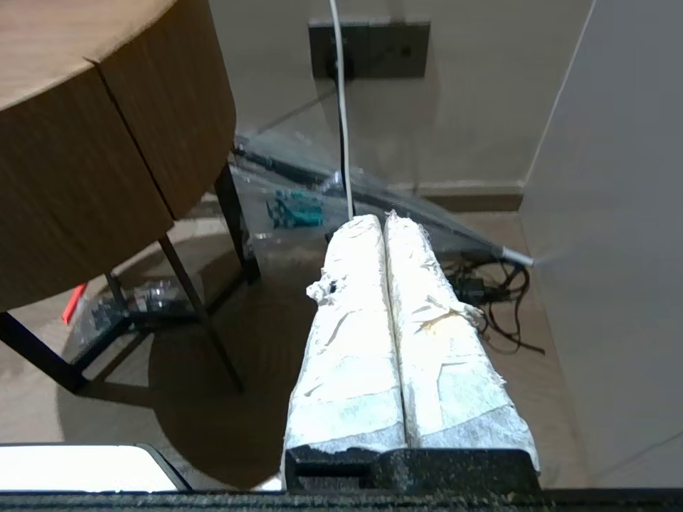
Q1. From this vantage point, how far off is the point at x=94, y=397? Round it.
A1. 0.76m.

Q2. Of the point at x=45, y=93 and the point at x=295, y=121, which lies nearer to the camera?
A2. The point at x=45, y=93.

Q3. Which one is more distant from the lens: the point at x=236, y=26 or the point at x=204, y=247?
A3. The point at x=204, y=247.

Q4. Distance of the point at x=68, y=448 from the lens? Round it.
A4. 0.47m.

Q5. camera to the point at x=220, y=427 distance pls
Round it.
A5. 0.73m.

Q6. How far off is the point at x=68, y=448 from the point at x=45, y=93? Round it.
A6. 0.37m.

